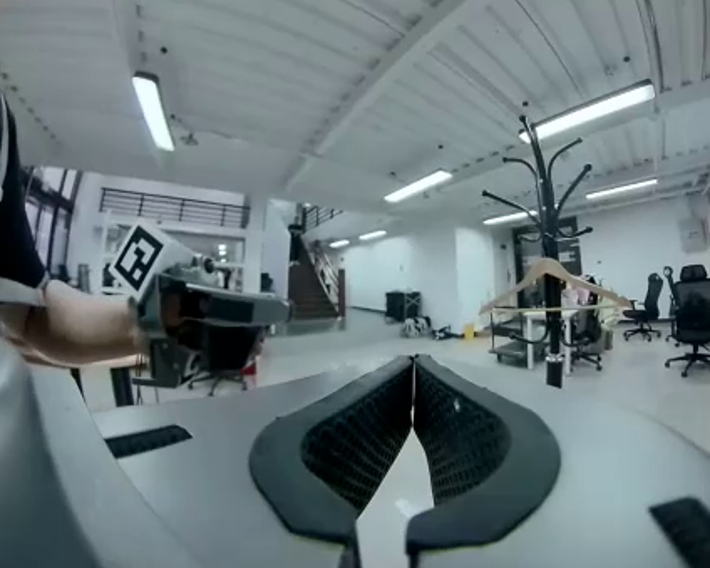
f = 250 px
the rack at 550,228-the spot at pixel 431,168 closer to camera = the rack at 550,228
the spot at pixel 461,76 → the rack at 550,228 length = 1.77 m
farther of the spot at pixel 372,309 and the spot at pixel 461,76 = the spot at pixel 372,309
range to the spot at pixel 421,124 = 2.28 m
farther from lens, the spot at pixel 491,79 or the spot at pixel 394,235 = the spot at pixel 394,235
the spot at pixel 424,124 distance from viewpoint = 2.27 m
